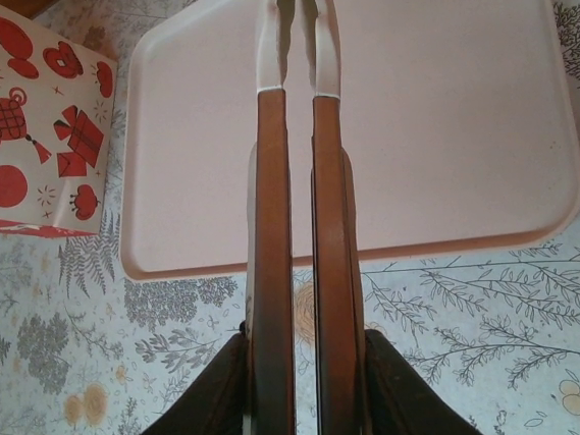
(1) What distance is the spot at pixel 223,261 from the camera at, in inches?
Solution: roughly 13.0 inches
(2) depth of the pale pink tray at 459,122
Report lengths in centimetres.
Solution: roughly 24.1 centimetres
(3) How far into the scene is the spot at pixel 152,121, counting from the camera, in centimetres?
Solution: roughly 41.7 centimetres
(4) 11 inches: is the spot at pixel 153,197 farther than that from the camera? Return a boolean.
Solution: true
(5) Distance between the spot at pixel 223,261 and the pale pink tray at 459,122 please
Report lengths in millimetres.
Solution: roughly 205 millimetres
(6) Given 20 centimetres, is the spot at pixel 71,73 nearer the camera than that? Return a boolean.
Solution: false
